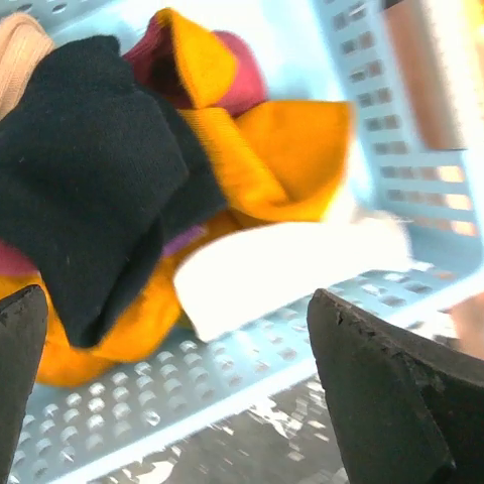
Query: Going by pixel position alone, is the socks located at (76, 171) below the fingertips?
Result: no
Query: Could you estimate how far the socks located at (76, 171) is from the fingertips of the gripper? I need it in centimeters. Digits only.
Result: 6.0
